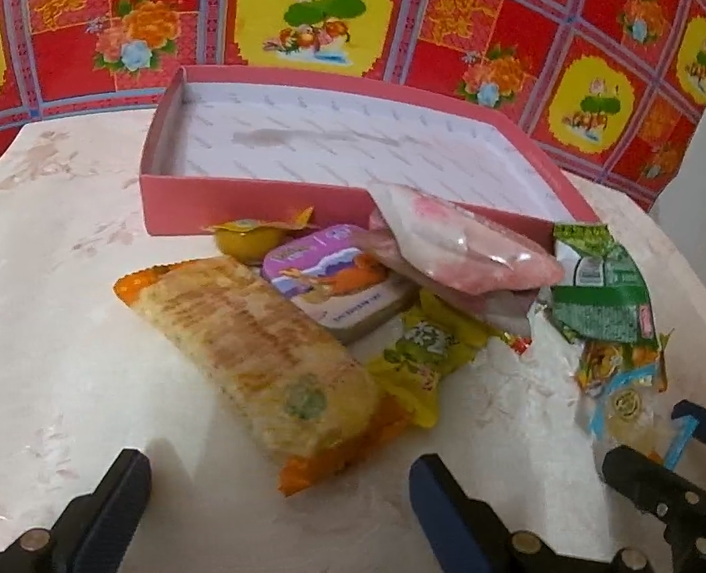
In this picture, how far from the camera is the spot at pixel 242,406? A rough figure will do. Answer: 0.11 metres
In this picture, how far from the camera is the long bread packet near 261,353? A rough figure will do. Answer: 0.12 metres
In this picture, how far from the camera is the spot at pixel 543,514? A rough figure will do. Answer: 0.13 metres
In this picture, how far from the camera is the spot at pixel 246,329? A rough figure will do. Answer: 0.13 metres
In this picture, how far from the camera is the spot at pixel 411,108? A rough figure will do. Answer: 0.33 metres
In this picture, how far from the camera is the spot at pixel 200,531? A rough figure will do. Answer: 0.10 metres
